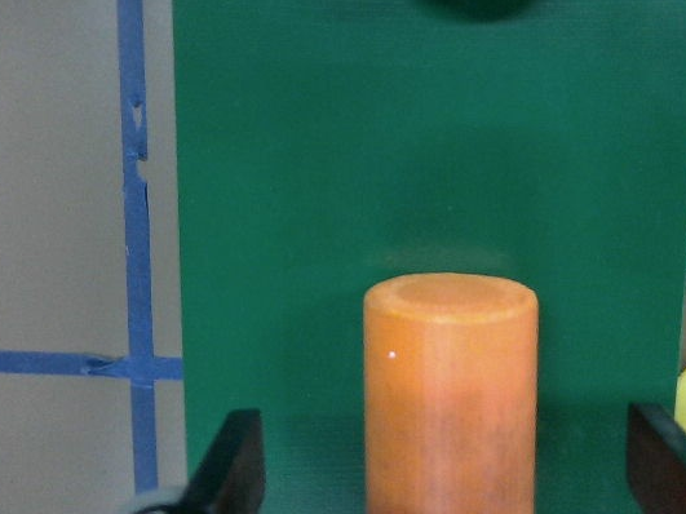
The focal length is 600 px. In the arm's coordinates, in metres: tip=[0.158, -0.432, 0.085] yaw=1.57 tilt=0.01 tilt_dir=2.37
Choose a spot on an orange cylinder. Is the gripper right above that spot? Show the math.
Orange cylinder: at (452, 385)
Going straight down, the gripper lands at: (442, 424)
Offset right in the picture ~ 0.002 m
Offset up in the picture ~ 0.018 m
Picture right, in the arm's axes = (cos(yaw), sin(yaw)) = (cos(1.57), sin(1.57)) = (0.001, 1.000)
Picture up, in the arm's axes = (-sin(yaw), cos(yaw)) = (-1.000, 0.001)
Move = offset right * picture right + offset up * picture up = 0.002 * (0.001, 1.000) + 0.018 * (-1.000, 0.001) = (-0.018, 0.002) m
Target = tip + move = (0.158, -0.432) + (-0.018, 0.002) = (0.140, -0.430) m
Length of the move = sqrt((-0.018)**2 + 0.002**2) = 0.018 m
Lined up (within 0.02 m)? 0.018 < 0.02, so yes
